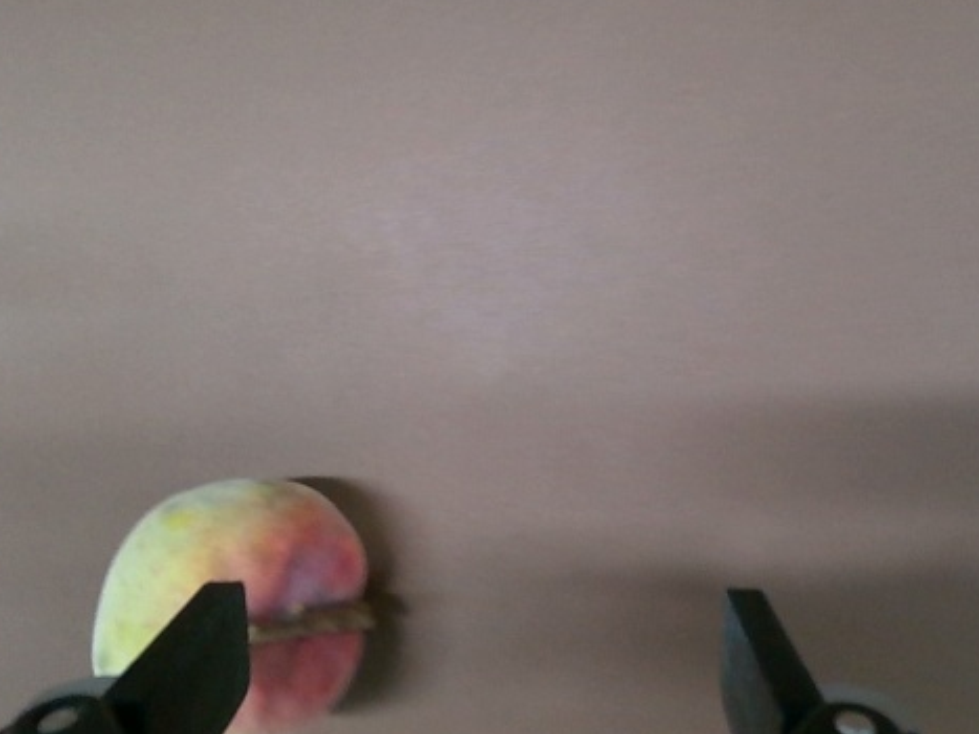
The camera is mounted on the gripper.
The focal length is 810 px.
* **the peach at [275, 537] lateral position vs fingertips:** left: 6.5 cm
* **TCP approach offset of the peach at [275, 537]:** 6.7 cm
